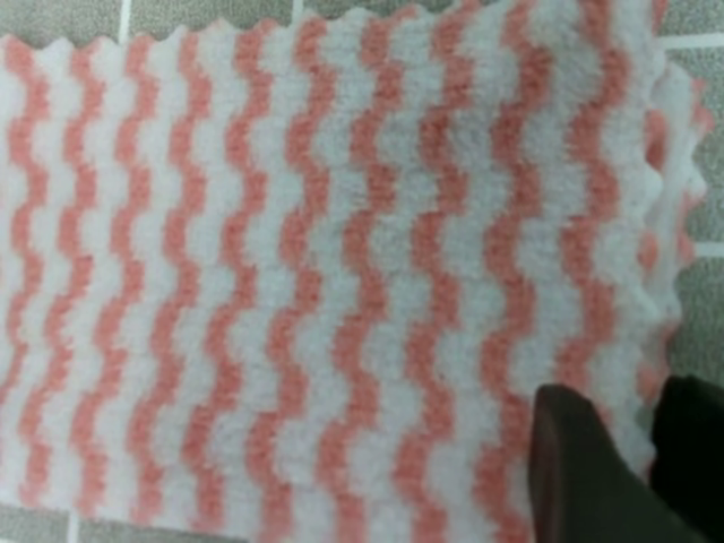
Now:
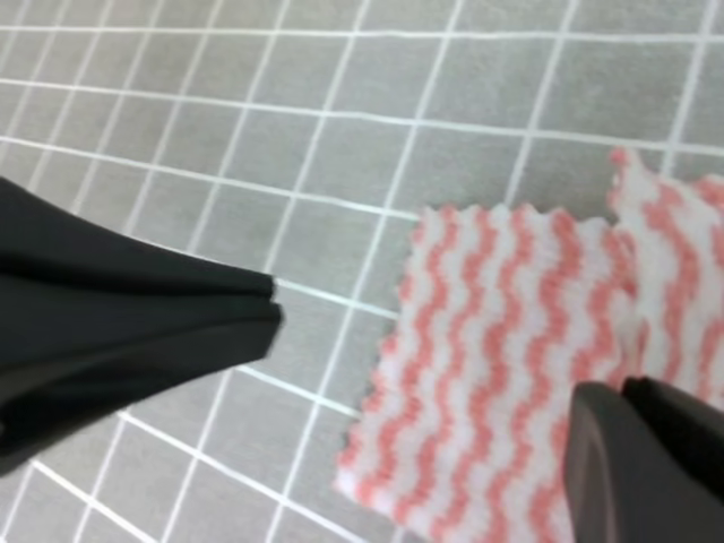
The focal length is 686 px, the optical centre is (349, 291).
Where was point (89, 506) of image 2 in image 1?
out of view
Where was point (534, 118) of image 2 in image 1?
out of view
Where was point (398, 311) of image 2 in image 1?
out of view
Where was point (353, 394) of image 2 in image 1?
out of view
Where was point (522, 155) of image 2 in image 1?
out of view
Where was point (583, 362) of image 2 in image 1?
[70, 223]
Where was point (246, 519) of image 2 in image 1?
out of view
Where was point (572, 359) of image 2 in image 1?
[60, 222]
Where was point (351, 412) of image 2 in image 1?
out of view
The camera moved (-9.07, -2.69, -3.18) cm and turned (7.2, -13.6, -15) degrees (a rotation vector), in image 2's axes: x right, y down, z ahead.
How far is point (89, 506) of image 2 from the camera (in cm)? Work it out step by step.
Match in image 1: out of view, so can't triangulate
Estimated depth ≈ 28.4 cm
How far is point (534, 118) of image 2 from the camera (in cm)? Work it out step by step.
Match in image 1: out of view, so can't triangulate
Estimated depth ≈ 24.2 cm
